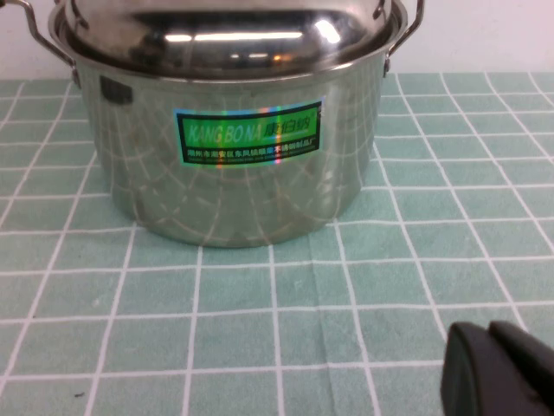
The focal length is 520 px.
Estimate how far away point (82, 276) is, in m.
0.346
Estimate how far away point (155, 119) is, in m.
0.299
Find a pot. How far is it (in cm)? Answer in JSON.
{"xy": [235, 148], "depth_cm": 30.6}
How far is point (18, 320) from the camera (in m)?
0.318
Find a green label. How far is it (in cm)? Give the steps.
Pixel: (248, 132)
Edges: (179, 139), (320, 131)
Span in pixels = √((320 - 179)² + (139 - 131)²) = 141 px
Actual span ≈ 8.4 cm
Depth = focal length × actual span / span in pixels = 520 × 8.4 / 141 = 31.0 cm
